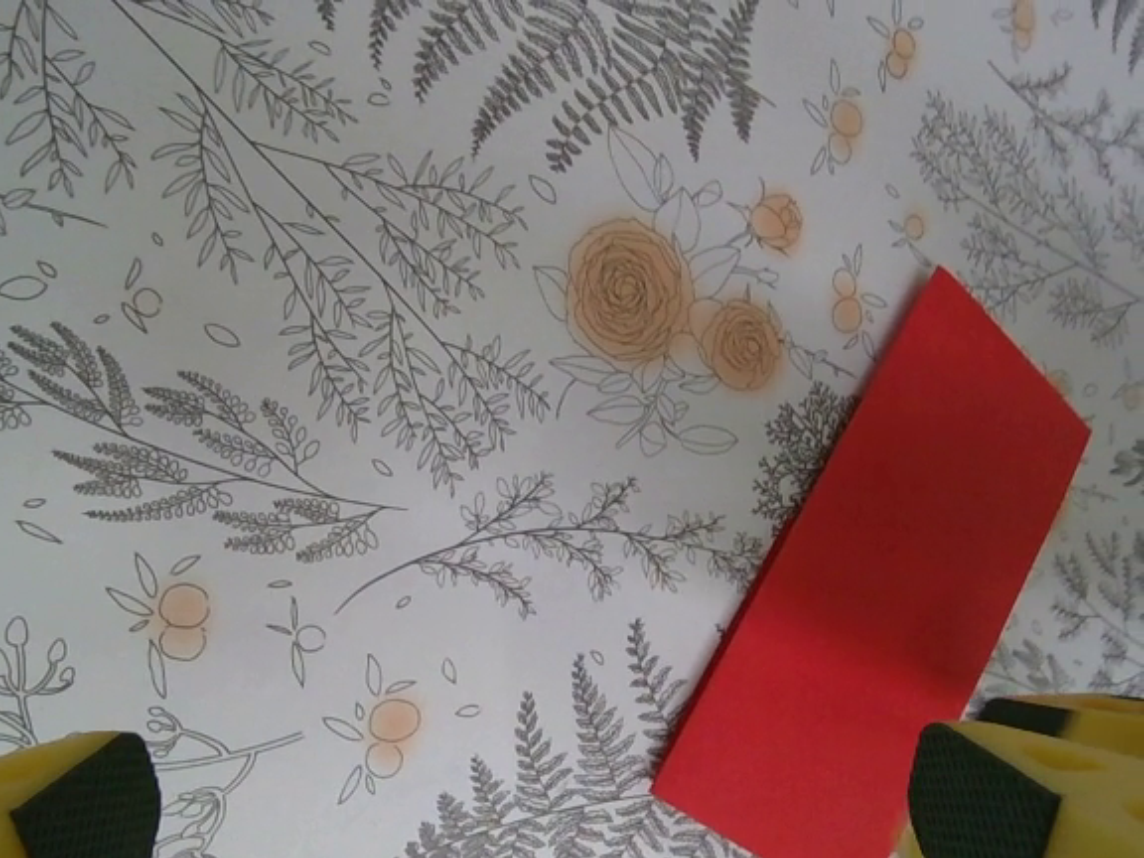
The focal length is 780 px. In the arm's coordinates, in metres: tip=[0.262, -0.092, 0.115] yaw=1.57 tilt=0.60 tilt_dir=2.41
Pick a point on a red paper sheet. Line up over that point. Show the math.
Red paper sheet: at (862, 636)
Going straight down, the gripper lands at: (352, 616)
Offset right in the image ≈ 0.163 m
Offset up in the image ≈ -0.022 m
Image right, in the arm's axes = (cos(yaw), sin(yaw)) = (cos(1.57), sin(1.57)) = (0.001, 1.000)
Image up, in the arm's axes = (-sin(yaw), cos(yaw)) = (-1.000, 0.001)
Move = offset right * image right + offset up * image up = 0.163 * (0.001, 1.000) + (-0.022) * (-1.000, 0.001) = (0.022, 0.163) m
Goal = tip + move = (0.262, -0.092) + (0.022, 0.163) = (0.284, 0.071) m
Distance to move = sqrt(0.022^2 + 0.163^2) = 0.164 m
Lined up before moving (within 0.02 m)? 0.164 >= 0.02, so no
